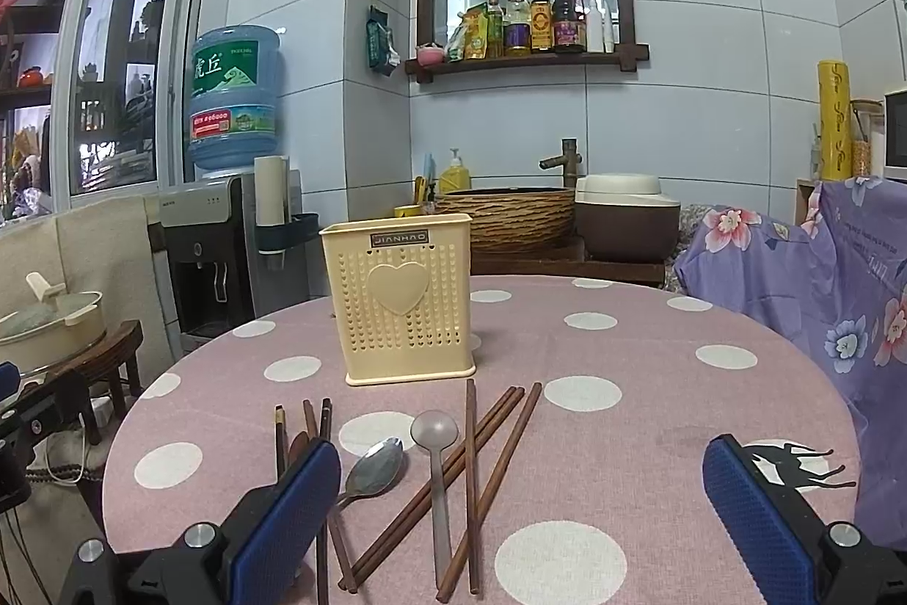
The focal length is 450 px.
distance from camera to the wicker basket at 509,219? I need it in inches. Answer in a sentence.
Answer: From the lens, the wicker basket at 509,219 is about 40.2 in away.
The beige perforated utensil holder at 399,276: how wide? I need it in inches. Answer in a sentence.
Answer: The estimated width of the beige perforated utensil holder at 399,276 is 5.1 in.
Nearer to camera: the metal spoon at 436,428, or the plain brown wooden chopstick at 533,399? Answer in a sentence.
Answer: Between the metal spoon at 436,428 and the plain brown wooden chopstick at 533,399, the lens is nearest to the metal spoon.
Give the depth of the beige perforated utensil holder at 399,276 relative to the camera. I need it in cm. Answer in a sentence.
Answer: The beige perforated utensil holder at 399,276 appears at a camera distance of 40.3 cm.
